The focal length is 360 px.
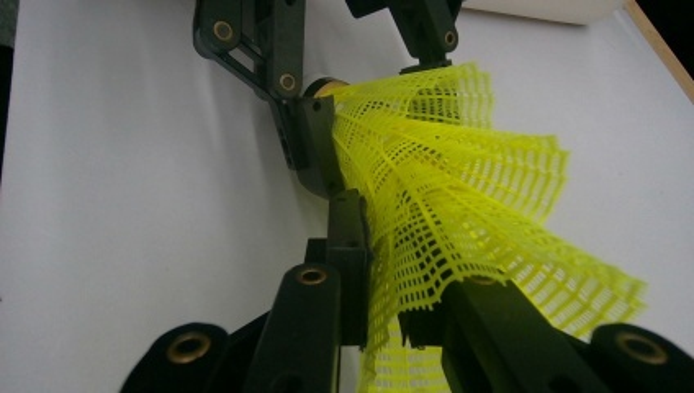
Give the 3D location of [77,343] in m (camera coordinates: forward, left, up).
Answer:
(0.112, 0.085, -0.047)

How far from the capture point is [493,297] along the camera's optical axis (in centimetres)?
6.2

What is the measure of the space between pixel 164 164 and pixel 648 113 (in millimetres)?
367

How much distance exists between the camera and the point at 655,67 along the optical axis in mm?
338

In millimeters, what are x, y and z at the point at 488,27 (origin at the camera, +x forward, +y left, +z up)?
(270, -108, 129)

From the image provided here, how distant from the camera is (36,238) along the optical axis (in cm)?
12.0

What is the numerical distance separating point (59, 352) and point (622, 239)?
0.932 ft

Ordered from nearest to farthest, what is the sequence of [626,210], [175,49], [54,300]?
[54,300] < [175,49] < [626,210]

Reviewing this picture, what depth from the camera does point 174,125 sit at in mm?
154

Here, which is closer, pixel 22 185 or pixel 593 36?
pixel 22 185

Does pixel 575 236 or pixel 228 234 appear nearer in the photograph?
pixel 228 234

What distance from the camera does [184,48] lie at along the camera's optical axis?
172 millimetres

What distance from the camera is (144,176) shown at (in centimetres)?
14.1

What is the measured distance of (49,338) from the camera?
0.363ft

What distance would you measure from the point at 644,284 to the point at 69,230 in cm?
27.3

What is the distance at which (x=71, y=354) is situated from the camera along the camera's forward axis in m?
0.11

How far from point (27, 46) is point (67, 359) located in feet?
0.42
